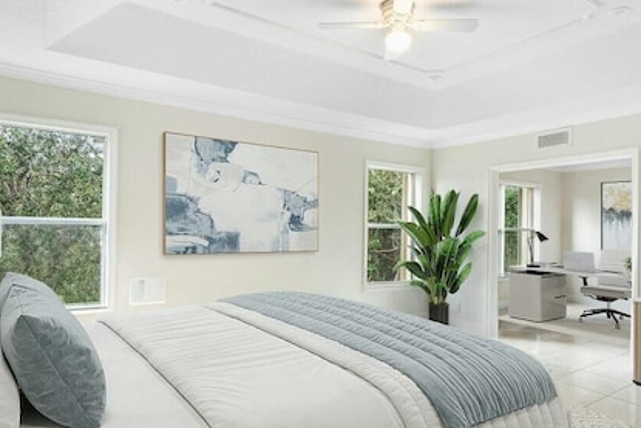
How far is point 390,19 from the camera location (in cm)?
268

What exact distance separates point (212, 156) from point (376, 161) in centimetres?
194

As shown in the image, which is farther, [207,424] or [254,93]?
[254,93]

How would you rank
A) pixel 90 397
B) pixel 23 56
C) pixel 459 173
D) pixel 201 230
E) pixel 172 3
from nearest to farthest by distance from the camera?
pixel 90 397
pixel 172 3
pixel 23 56
pixel 201 230
pixel 459 173

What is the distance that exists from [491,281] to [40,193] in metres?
4.53

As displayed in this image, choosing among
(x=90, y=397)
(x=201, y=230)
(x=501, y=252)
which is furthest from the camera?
(x=501, y=252)

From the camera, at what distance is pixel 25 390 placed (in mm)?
1404

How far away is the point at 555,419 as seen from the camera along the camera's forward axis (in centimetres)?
190

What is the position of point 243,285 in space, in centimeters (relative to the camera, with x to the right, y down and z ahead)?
(-72, 69, 469)

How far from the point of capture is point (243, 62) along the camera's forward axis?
363 centimetres

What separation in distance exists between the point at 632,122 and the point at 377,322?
3.28m

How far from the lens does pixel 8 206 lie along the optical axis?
3.86 meters

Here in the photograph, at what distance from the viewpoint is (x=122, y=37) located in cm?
325

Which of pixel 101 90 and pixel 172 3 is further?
pixel 101 90

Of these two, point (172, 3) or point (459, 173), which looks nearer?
point (172, 3)

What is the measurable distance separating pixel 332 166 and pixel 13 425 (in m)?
4.23

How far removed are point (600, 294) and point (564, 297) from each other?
47 cm

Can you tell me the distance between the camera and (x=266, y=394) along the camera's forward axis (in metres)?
1.50

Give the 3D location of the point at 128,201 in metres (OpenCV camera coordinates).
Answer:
(-1.56, -0.09, 4.18)

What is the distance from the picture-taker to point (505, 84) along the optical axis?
12.8ft

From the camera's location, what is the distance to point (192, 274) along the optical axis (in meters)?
4.44

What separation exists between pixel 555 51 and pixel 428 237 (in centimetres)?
276

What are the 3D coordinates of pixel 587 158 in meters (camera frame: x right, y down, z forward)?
(2.56, -0.54, 4.38)
